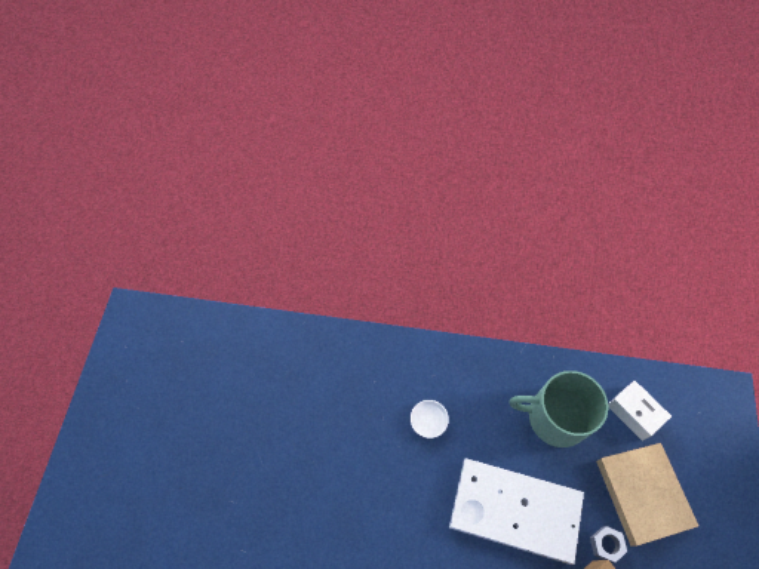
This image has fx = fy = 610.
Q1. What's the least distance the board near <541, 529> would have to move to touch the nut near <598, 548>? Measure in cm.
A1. 2.1 cm.

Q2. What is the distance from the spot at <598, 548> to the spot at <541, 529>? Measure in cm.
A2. 7.5 cm.

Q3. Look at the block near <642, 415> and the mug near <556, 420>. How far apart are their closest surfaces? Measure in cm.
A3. 3.1 cm.

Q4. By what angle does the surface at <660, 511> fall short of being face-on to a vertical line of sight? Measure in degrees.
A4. 12 degrees.

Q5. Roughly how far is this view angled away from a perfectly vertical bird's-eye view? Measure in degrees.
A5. 26 degrees.

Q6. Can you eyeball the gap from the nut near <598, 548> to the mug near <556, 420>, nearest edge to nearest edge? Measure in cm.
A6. 11.3 cm.

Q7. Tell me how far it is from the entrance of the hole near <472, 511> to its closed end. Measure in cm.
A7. 0.6 cm.

